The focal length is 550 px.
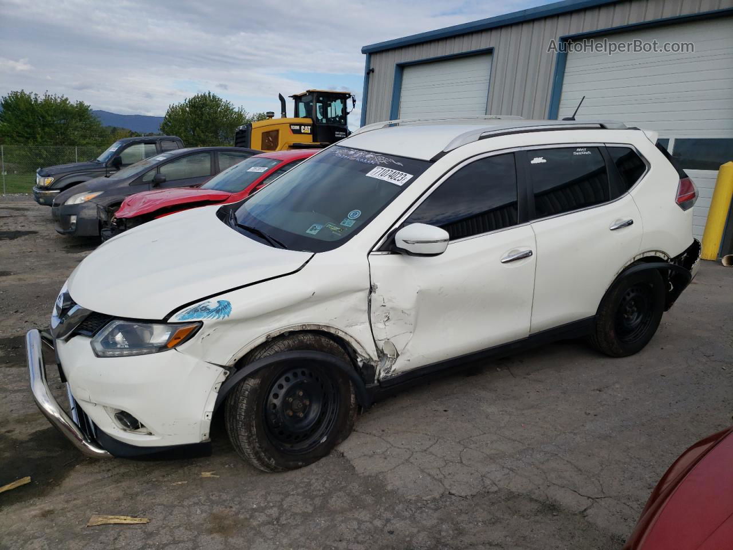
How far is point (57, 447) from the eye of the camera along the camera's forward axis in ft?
10.5

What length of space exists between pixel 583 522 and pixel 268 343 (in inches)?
69.2

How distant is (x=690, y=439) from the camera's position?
3.40 metres

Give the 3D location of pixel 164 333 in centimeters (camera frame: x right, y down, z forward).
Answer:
(-93, 27, 254)

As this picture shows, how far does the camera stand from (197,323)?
8.36ft

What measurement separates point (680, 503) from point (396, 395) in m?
2.03

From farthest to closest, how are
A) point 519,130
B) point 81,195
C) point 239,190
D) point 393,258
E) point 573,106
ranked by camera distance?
point 573,106 > point 81,195 > point 239,190 > point 519,130 > point 393,258

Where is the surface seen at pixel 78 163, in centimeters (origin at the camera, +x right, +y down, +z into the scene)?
(-698, -270, 1334)

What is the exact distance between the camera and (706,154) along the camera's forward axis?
908 centimetres

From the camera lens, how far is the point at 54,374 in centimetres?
372

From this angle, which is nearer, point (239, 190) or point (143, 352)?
point (143, 352)

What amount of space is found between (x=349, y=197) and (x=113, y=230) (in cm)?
451

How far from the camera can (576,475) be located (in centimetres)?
301

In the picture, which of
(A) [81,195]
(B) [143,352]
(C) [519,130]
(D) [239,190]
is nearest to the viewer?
(B) [143,352]

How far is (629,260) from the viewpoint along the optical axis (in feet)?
13.5

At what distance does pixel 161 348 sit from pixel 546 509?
2.02m

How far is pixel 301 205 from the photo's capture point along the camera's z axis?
3.58 m

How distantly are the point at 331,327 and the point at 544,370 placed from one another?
223 cm

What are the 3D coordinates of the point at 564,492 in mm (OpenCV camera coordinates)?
(1026, 1129, 2857)

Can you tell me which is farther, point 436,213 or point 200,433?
point 436,213

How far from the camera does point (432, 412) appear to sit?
3.67 meters

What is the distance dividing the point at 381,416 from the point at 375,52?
43.8 feet
